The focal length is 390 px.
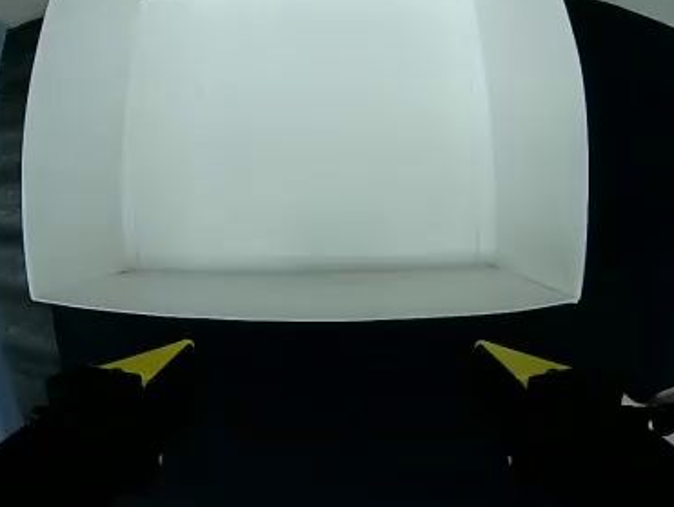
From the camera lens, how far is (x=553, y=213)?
9.50 inches

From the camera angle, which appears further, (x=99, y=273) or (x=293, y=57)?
(x=293, y=57)

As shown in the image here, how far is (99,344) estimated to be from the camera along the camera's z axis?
0.363 meters

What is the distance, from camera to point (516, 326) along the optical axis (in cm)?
36.1

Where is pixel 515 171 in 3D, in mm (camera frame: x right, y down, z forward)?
(153, -66, 298)

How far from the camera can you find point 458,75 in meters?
0.328

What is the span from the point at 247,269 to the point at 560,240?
0.870ft

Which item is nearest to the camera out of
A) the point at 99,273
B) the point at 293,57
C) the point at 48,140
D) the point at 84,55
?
the point at 48,140

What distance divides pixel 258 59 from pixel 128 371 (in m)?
0.324

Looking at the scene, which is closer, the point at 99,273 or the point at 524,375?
the point at 524,375

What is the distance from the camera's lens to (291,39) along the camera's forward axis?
1.059 feet

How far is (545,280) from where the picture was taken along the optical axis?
0.254 metres

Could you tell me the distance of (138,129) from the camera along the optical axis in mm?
333

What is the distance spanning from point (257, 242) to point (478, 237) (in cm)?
20.8

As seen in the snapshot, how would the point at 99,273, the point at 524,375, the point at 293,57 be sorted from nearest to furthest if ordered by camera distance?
the point at 524,375 → the point at 99,273 → the point at 293,57

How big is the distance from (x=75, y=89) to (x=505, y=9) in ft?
1.239

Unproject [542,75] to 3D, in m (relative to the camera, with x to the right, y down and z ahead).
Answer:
(0.153, -0.126, 0.231)

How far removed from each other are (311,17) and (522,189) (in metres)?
0.254

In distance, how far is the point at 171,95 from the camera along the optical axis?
32.9 cm

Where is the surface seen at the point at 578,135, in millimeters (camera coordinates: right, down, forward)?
(154, -70, 200)

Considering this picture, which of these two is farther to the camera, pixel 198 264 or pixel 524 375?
pixel 198 264

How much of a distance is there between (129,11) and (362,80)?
0.262m

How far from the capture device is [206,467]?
38.2 cm
